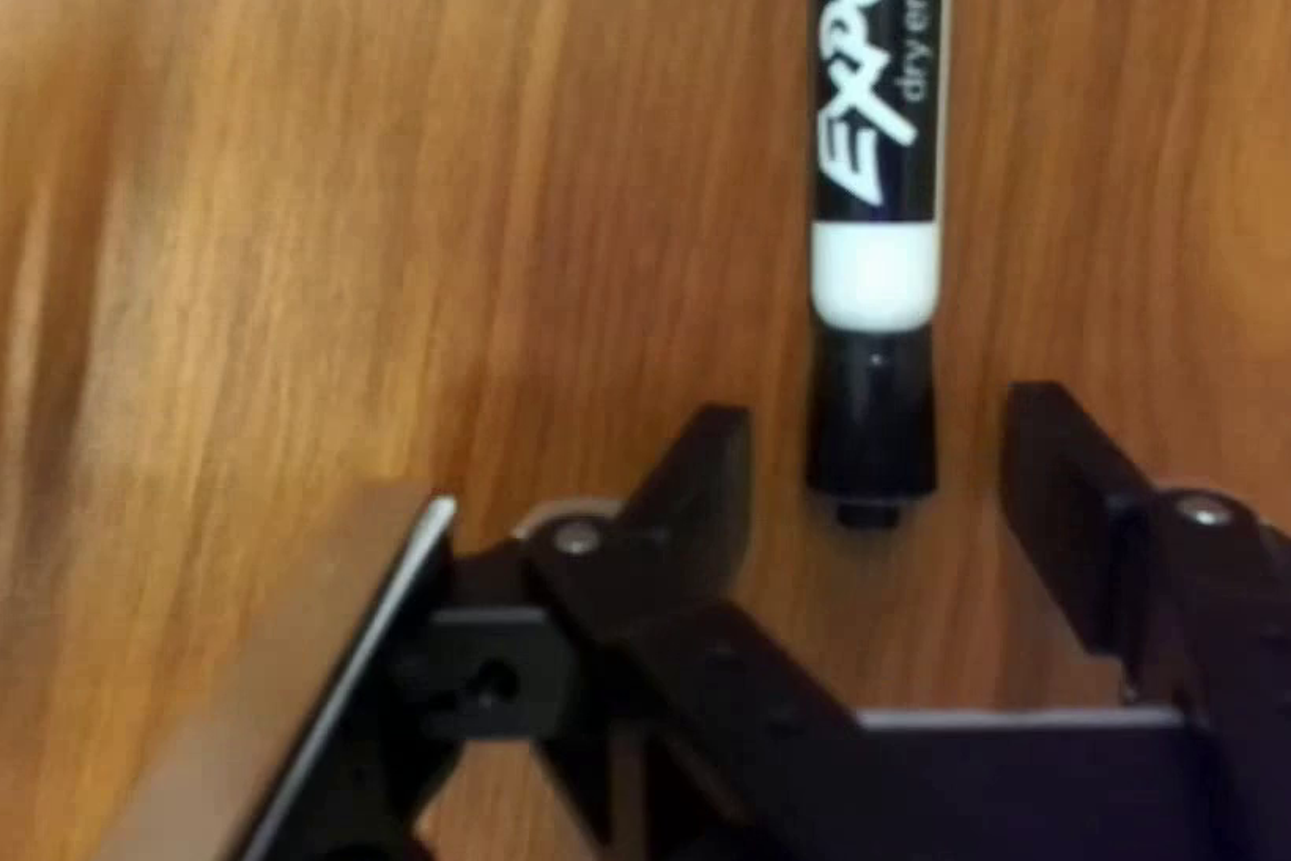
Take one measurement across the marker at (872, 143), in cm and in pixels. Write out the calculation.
True size ≈ 1.6 cm
Endpoints: (814, 143), (940, 145)
Apparent size = sqrt((940 - 814)^2 + (145 - 143)^2) = 126 px
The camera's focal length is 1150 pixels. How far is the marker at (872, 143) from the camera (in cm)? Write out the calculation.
Depth = focal length * true size / apparent size = 1150 * 1.6 / 126 = 14.6 cm
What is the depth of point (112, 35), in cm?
13.8
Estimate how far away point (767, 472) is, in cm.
16.0
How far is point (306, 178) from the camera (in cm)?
14.4
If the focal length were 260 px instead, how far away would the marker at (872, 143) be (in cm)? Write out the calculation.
Depth = focal length * true size / apparent size = 260 * 1.6 / 126 = 3.3 cm
